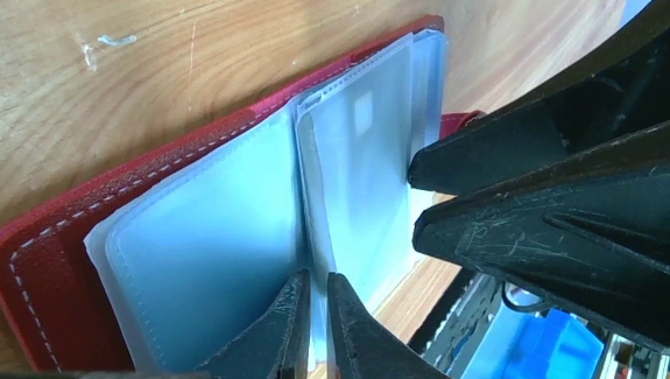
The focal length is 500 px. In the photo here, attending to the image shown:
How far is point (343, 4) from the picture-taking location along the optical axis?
0.439 ft

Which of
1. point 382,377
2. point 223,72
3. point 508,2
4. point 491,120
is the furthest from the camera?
point 508,2

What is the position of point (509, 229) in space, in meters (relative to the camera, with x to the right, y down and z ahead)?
(0.048, 0.011, 0.139)

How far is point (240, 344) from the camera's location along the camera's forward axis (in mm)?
89

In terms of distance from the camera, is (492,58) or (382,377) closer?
(382,377)

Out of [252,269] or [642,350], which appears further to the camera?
[642,350]

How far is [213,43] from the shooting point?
0.100 meters

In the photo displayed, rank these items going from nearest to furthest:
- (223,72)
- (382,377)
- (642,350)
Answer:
(382,377)
(223,72)
(642,350)

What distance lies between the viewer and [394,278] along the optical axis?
20.0 cm

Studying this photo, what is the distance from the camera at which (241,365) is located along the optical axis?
0.078 metres

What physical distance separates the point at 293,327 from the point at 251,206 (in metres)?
0.030

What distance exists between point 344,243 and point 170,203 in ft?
0.232

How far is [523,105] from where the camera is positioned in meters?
0.160

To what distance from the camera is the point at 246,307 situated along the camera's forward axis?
121 mm

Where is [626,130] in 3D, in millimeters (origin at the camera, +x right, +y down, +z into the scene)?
(92, -19, 162)

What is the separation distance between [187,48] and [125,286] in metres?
0.045

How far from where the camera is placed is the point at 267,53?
0.114m

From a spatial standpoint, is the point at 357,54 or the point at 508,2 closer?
the point at 357,54

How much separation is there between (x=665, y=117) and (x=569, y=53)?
27.8 centimetres

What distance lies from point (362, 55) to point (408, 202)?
0.209ft

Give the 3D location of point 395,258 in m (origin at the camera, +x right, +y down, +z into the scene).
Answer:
(0.023, 0.027, 0.195)

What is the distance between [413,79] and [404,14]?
20mm

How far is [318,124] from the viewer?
127mm
